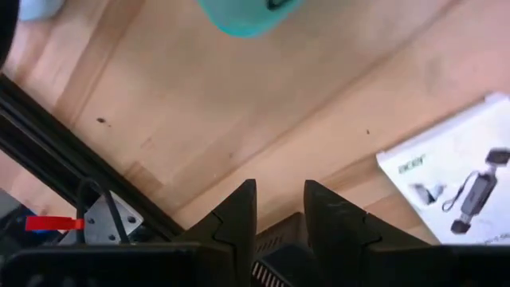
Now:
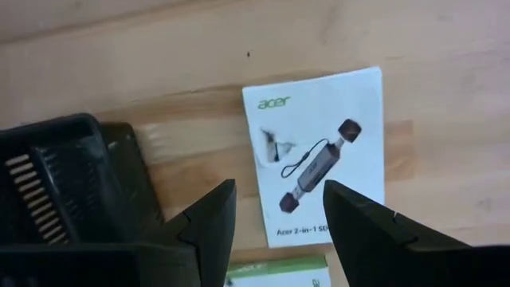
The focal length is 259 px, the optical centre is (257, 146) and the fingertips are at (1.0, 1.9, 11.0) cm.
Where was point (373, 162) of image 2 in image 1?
out of view
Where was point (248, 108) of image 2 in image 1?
[390, 175]
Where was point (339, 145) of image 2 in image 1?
[492, 172]
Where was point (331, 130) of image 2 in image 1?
[478, 165]
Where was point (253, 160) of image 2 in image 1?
[412, 208]
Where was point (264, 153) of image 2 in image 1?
[419, 200]
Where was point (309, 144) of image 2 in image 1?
[460, 181]
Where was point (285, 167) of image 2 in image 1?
[444, 203]
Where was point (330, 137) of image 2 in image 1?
[479, 169]
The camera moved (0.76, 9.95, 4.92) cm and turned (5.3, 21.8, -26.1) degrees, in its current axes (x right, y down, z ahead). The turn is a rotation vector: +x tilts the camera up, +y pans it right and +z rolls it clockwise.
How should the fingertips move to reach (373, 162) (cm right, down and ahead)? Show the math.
Same point in image 1: out of view, so can't triangulate
Estimated depth ~ 19.6 cm
Right of the camera = (x - centre x) * depth / focal length = (373 - 257) * 19.6 / 259 = 8.8 cm
Down from the camera = (y - centre y) * depth / focal length = (162 - 146) * 19.6 / 259 = 1.2 cm
From the fingertips = (right, down, depth) - fingertips = (8.8, 1.2, 19.6) - (1.0, 1.9, 11.0) = (7.8, -0.7, 8.6) cm
Would closing now pinch that exact spot? no
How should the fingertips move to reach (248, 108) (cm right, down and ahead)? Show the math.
Same point in image 1: (390, 175)
Lens distortion: small
Without the rotation = (390, 175) rotated by (-5.3, -21.8, 26.1) degrees = (257, 226)
Shift in y = 226 - 108 = 118 px
Pixels from centre = 226 - 146 = 80 px
Depth = (focal length * move down - pixels from centre * move ahead) / shift = (259 * 9.95 - 80 * 4.92) / 118 = (2577.05 - 393.6) / 118 = 2183.45 / 118 = 18.5 cm
Right of the camera = (x - centre x) * depth / focal length = (248 - 257) * 18.5 / 259 = -0.6 cm
Down from the camera = (y - centre y) * depth / focal length = (108 - 146) * 18.5 / 259 = -2.7 cm
From the fingertips = (right, down, depth) - fingertips = (-0.6, -2.7, 18.5) - (1.0, 1.9, 11.0) = (-1.6, -4.6, 7.5) cm
Would closing now pinch that exact spot? no
